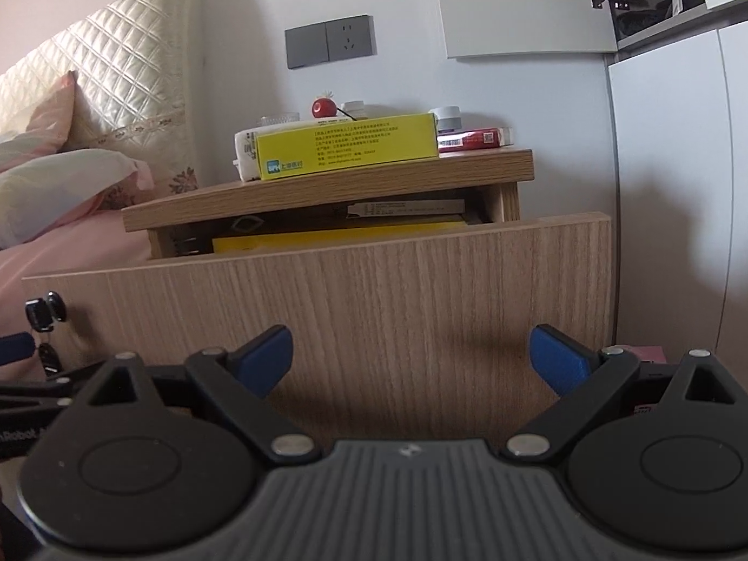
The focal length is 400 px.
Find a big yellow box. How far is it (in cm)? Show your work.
Location: (349, 143)
Edges: (257, 157), (435, 132)
Size in pixels = √((435 − 257)² + (157 − 132)²) = 180 px
Real size ≈ 15.7 cm
Distance = focal length × real size / size in pixels = 400 × 15.7 / 180 = 34.9 cm
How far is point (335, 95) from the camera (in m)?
0.729
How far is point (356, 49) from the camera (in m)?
0.707
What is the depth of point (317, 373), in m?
0.188
